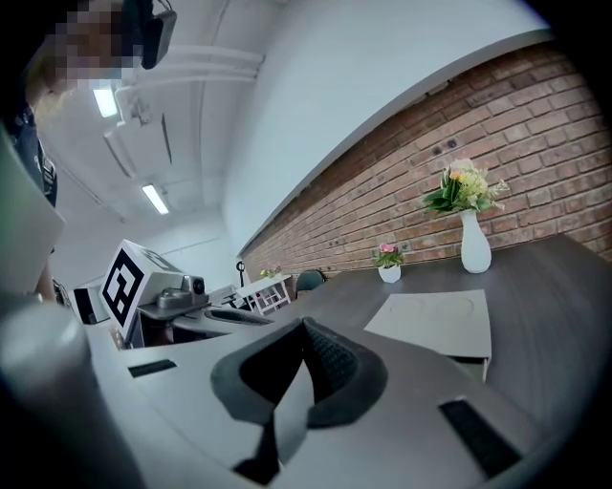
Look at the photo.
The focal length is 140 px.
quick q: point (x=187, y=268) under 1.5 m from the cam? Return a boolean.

false

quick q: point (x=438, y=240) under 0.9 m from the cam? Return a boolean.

true

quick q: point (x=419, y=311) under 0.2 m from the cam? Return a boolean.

false

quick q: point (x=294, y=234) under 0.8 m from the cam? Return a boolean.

false

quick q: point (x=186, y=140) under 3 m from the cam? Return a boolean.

true

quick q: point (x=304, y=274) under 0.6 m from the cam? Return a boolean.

false

